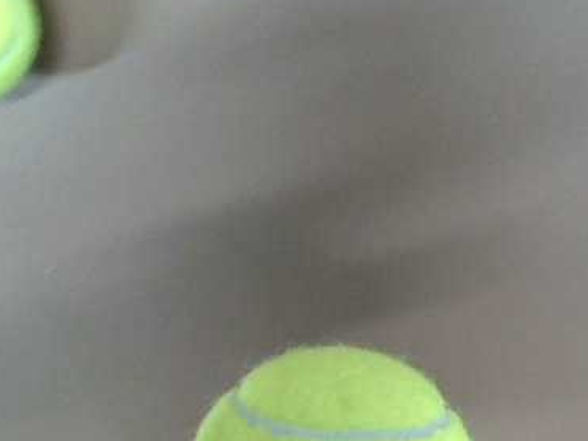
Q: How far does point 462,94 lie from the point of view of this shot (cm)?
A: 26.3
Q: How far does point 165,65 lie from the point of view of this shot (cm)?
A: 28.6
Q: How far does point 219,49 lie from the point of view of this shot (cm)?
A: 27.8
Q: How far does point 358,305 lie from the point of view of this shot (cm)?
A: 31.6
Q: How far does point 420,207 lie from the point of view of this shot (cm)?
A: 28.7
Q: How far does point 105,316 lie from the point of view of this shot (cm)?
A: 35.2
